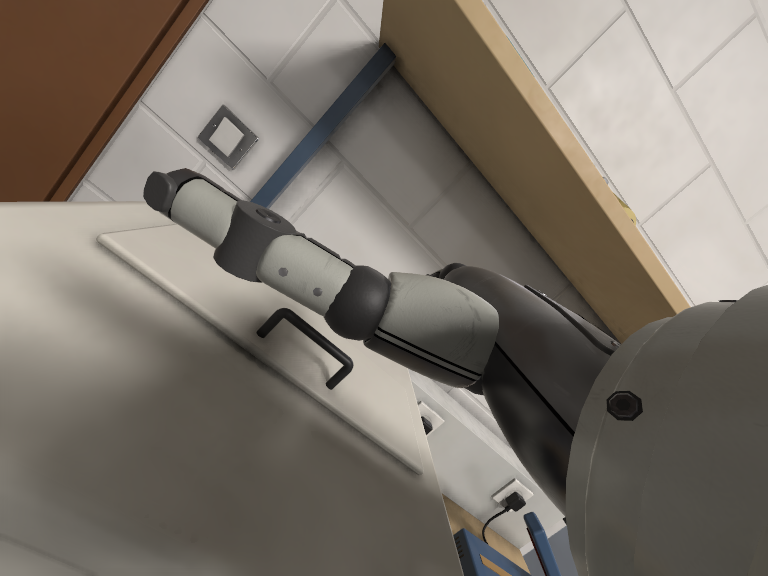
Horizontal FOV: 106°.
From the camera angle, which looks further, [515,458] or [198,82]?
[515,458]

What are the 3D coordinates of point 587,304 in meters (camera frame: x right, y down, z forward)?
(0.533, 0.043, 0.753)

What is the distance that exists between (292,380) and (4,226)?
173mm

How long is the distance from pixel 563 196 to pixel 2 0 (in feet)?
3.25

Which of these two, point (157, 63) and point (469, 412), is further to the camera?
point (469, 412)

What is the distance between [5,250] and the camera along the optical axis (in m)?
0.14

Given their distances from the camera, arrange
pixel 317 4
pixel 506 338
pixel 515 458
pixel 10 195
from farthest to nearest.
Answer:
pixel 515 458 → pixel 10 195 → pixel 317 4 → pixel 506 338

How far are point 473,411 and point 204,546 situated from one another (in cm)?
82.6

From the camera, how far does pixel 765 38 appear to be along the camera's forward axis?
60.1 cm

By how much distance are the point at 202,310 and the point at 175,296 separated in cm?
1.8

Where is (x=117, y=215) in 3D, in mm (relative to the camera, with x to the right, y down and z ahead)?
(-198, -54, 213)

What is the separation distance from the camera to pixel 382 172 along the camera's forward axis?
2.040 ft

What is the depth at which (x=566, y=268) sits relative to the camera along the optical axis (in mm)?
673

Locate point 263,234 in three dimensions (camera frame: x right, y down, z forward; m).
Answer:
(-0.026, -0.012, 0.062)

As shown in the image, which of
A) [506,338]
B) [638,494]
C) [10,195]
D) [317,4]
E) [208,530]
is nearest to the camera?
[638,494]

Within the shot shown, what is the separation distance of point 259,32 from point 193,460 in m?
0.70

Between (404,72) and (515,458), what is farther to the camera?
(515,458)

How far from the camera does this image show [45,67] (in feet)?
1.70

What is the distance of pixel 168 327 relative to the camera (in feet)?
0.57

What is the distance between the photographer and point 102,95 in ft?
1.76

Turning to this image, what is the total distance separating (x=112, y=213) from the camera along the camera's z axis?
0.21m

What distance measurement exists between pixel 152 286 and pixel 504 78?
0.42 metres

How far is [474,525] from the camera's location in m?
0.77
